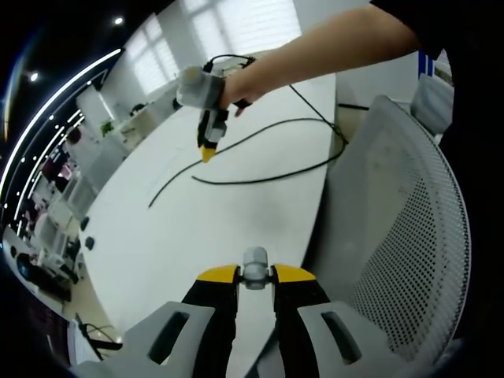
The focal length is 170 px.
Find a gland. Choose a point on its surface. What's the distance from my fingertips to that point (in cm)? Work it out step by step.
Where the fingertips would meet: at (259, 268), depth ~ 11.6 cm
Gland: at (254, 267), depth ~ 10.6 cm
Forward = object depth - fingertip depth = 10.6 - 11.6 = -1.0 cm
Right of the fingertips ~ -0.3 cm
Down from the fingertips ~ -0.6 cm
Straight-line distance = sqrt(forward**2 + right**2 + down**2) = sqrt((-1.0)**2 + (-0.3)**2 + (-0.6)**2) = 1.2 cm
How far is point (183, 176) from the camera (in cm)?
51.9
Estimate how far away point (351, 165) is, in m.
0.267
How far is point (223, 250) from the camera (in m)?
0.320
